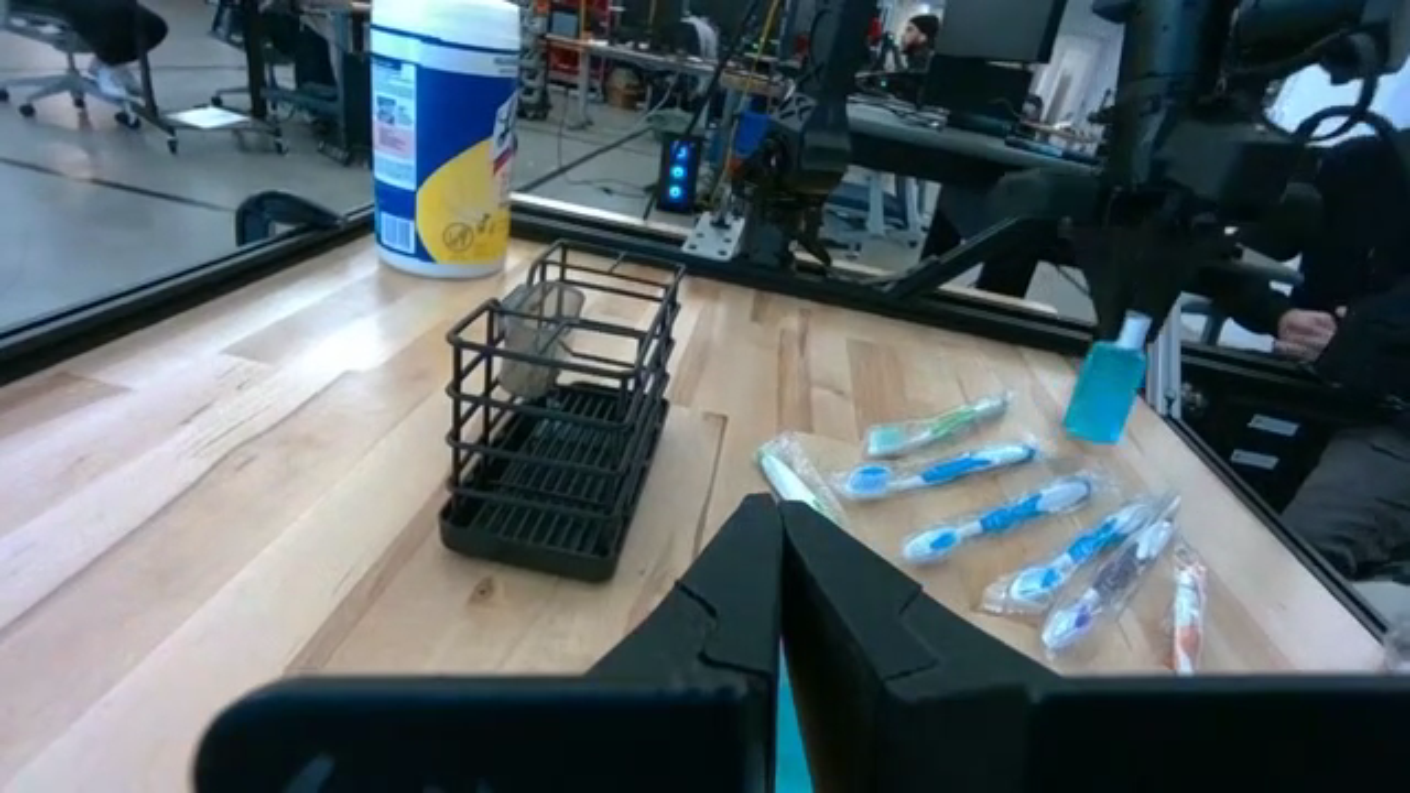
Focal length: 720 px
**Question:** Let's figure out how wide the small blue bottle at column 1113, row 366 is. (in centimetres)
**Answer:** 3.9 centimetres

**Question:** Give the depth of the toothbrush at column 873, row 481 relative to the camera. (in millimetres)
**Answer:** 426 millimetres

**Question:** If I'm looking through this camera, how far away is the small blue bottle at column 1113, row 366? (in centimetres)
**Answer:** 47.7 centimetres

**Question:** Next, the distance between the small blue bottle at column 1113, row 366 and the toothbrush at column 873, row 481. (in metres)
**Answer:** 0.194 metres

